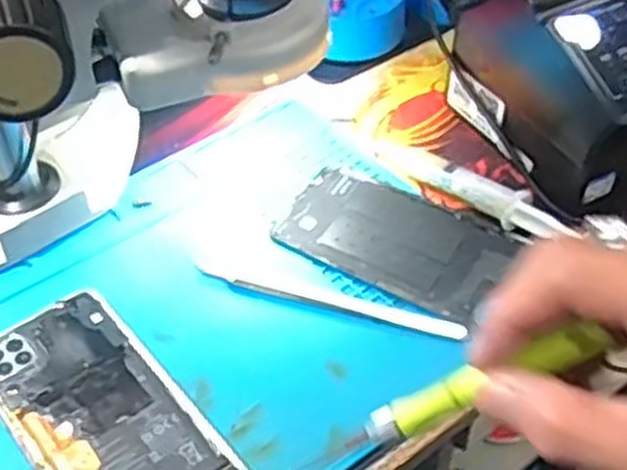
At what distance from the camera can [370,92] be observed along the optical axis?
59.3 centimetres

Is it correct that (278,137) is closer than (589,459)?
No

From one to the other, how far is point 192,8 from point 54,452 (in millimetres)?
231

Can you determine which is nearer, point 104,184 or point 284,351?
point 284,351

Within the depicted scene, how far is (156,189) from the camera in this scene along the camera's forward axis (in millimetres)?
524

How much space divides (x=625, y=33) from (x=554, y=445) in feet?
0.963

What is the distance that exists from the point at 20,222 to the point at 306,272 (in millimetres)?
163

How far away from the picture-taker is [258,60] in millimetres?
437

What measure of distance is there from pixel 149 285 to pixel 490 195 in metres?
0.198

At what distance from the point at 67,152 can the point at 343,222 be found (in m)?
0.170

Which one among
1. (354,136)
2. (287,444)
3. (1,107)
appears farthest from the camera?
(354,136)

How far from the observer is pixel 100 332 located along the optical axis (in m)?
0.444

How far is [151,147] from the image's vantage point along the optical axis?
1.839 ft

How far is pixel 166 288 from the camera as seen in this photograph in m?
0.470

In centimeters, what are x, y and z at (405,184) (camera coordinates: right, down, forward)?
(5.5, -3.0, 53.0)

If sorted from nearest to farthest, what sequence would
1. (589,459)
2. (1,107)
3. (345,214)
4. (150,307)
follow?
(589,459) → (1,107) → (150,307) → (345,214)

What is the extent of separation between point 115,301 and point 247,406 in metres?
0.094

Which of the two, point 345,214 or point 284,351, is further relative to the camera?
point 345,214

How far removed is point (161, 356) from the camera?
1.444 feet

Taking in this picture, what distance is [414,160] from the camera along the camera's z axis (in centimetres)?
53.4

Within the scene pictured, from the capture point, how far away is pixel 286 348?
0.449m

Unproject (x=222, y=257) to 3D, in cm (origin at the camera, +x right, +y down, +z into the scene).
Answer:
(-5.1, 1.2, 48.7)

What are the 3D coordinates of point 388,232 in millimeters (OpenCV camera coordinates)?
(42, -2, 501)
